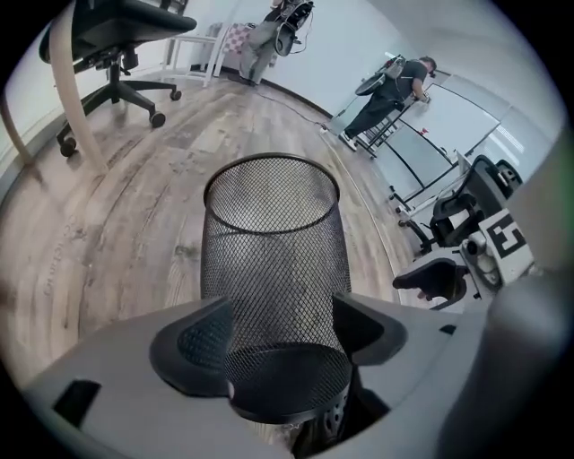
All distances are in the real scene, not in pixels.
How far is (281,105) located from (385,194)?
1.53m

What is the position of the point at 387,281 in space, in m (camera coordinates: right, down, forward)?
(0.496, 0.251, 0.523)

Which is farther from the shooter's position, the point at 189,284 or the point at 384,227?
the point at 384,227

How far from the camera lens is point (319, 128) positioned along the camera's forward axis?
1.32 meters

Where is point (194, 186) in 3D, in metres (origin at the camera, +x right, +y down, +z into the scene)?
(-0.238, -0.116, 0.316)

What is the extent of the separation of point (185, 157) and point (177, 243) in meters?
0.29

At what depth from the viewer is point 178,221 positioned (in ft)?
0.85

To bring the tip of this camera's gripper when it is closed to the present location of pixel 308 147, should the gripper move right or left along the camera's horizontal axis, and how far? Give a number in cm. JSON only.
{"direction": "right", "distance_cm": 15.5}

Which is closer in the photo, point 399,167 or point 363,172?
point 363,172

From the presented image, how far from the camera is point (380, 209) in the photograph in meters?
0.92

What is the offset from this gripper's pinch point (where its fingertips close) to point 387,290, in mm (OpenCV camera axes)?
(467, 228, 382)

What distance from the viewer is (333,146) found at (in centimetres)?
113.6

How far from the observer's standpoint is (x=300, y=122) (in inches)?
43.14

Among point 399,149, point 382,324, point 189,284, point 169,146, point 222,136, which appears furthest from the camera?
point 399,149

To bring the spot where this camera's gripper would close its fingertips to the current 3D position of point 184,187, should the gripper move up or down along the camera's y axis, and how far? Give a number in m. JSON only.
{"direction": "up", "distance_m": 0.162}

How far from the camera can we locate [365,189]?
94.3 centimetres

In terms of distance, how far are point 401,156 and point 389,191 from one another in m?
0.54

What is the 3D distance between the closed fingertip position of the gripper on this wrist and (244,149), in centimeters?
55.7

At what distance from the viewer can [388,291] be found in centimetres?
49.5

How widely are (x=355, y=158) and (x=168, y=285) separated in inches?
72.52

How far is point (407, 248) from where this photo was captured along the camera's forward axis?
88.5 cm

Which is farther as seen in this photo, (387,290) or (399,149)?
(399,149)

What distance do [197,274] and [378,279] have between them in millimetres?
653

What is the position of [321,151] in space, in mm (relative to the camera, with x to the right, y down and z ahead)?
(282, -575, 892)

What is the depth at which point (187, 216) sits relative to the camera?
274 mm

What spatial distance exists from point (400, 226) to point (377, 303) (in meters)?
1.44

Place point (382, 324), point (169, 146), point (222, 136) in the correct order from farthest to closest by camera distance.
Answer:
1. point (222, 136)
2. point (169, 146)
3. point (382, 324)
